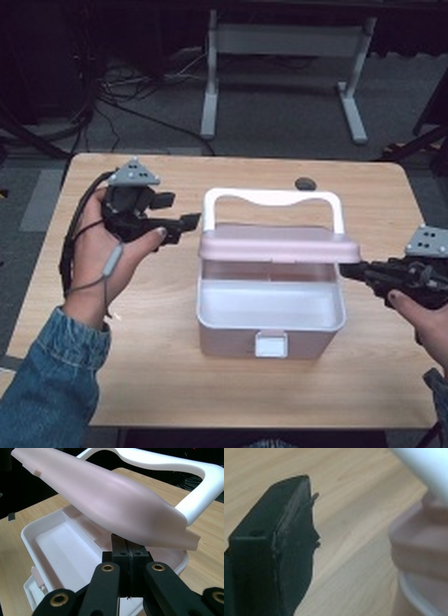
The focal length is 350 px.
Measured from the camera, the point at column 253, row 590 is 83 millimeters away.
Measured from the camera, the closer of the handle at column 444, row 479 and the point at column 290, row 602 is the point at column 290, row 602.
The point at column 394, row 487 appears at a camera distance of 401 millimeters.
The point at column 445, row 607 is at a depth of 185 millimeters.
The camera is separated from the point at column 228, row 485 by 404 millimeters.
